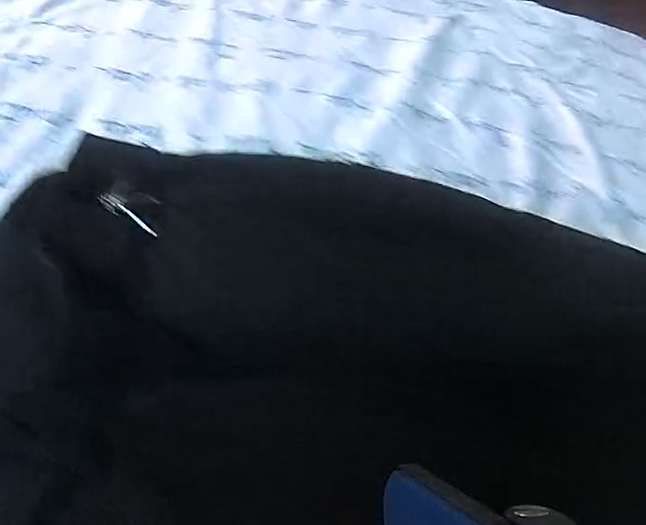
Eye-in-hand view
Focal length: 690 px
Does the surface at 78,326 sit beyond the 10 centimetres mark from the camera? yes
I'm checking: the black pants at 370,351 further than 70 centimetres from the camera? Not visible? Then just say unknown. no
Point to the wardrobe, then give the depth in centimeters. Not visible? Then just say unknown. unknown
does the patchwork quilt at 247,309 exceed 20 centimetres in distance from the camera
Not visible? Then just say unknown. unknown
